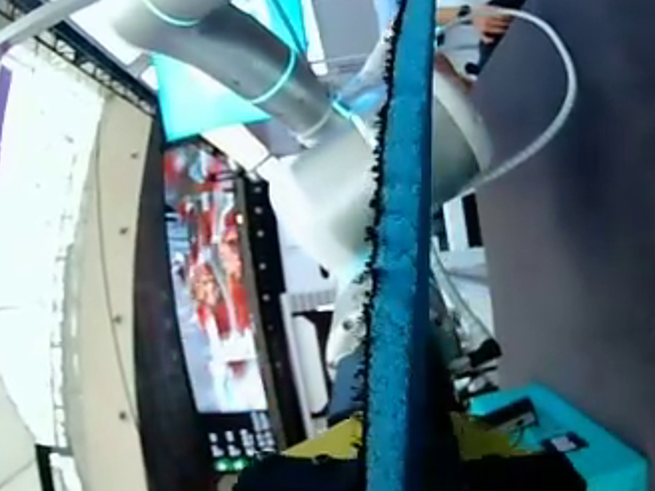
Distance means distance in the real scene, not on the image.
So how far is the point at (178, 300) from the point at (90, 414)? Around 94.2 in.
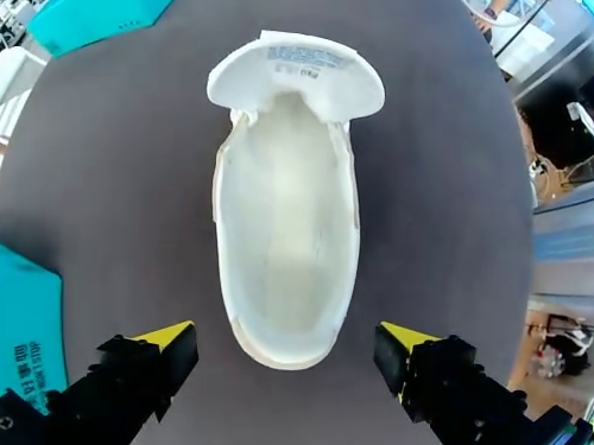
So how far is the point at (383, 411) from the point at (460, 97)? Around 16.6 in.
